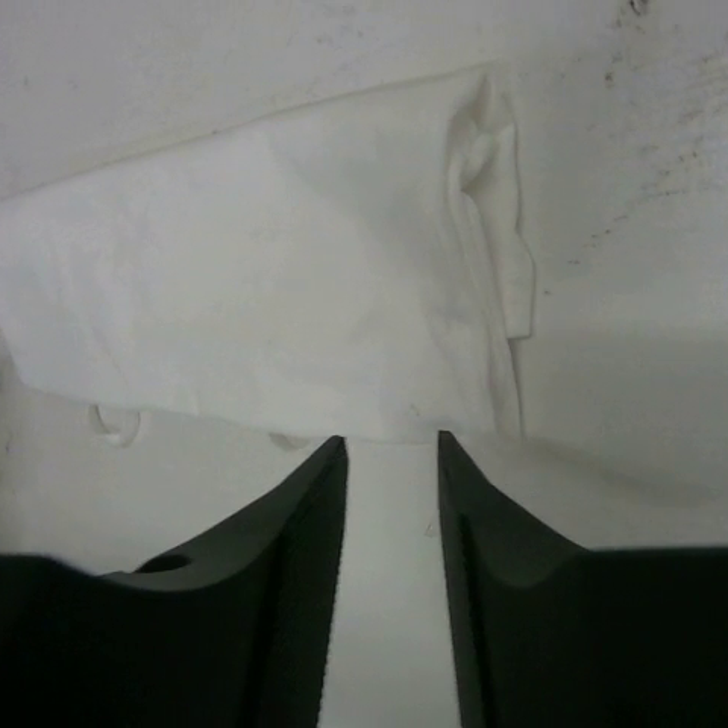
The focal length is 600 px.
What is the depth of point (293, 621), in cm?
8.5
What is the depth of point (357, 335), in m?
0.213
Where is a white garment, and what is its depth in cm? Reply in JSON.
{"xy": [308, 272], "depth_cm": 22.1}
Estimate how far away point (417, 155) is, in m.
0.185
